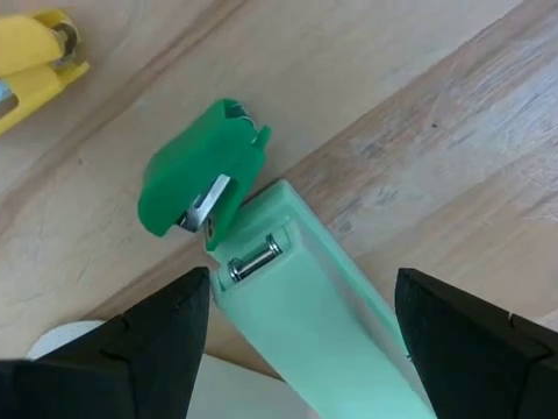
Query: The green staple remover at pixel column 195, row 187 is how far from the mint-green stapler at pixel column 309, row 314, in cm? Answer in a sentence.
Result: Going straight from the mint-green stapler at pixel column 309, row 314 to the green staple remover at pixel column 195, row 187 covers 4.3 cm.
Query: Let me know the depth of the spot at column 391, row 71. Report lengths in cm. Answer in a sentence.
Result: The estimated depth of the spot at column 391, row 71 from the camera is 10.3 cm.
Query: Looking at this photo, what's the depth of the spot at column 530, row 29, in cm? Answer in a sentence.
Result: The spot at column 530, row 29 has a depth from the camera of 10.3 cm.
